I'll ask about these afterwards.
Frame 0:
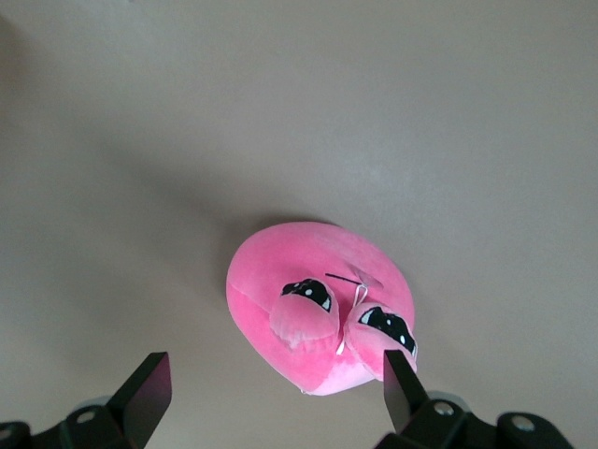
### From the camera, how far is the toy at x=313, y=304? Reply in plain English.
Roughly 24.1cm from the viewpoint.

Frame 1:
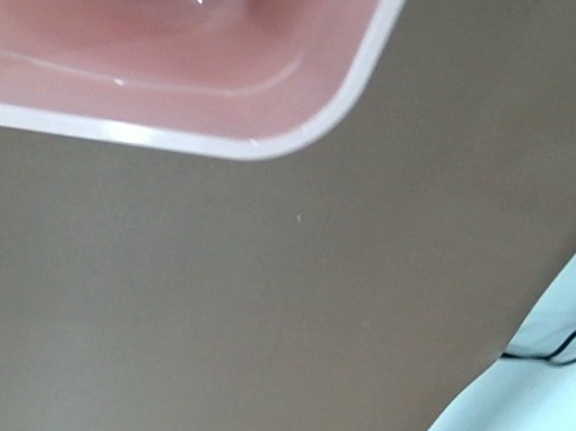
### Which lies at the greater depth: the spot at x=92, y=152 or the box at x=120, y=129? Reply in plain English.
Looks like the spot at x=92, y=152.

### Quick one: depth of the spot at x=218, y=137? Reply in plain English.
It's 31.1cm away.

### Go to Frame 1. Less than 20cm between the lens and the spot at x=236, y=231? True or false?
False.

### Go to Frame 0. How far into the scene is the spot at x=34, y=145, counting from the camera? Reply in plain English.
Roughly 41.4cm from the viewpoint.

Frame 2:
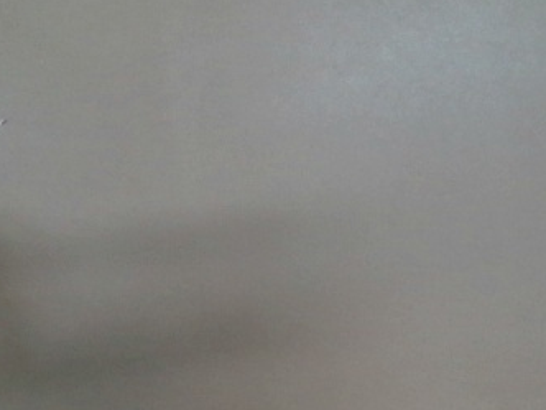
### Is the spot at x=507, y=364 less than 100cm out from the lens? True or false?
True.

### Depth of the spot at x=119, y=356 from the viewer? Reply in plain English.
Close to 63.3cm.

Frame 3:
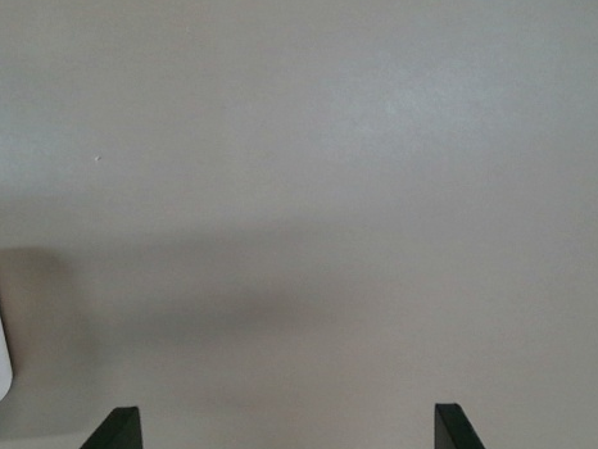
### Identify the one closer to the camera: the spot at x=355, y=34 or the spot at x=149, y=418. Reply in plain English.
It looks like the spot at x=355, y=34 is nearer.

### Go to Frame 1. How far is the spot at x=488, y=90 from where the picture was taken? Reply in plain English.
It's 52.8cm away.

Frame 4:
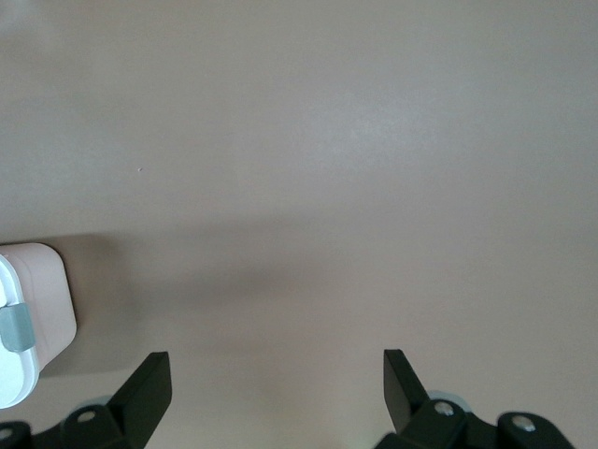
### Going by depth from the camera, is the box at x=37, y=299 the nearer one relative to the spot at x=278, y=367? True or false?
True.

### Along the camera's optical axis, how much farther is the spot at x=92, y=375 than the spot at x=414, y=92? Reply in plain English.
Something like 9.9cm.

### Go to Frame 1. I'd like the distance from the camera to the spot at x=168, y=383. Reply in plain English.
The depth is 65.1cm.

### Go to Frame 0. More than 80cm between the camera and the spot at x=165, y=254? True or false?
False.

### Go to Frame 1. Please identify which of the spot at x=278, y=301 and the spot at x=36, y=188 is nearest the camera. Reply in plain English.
The spot at x=36, y=188 is in front.

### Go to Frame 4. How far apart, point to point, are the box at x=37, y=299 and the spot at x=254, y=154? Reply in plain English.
Somewhere around 39.2cm.

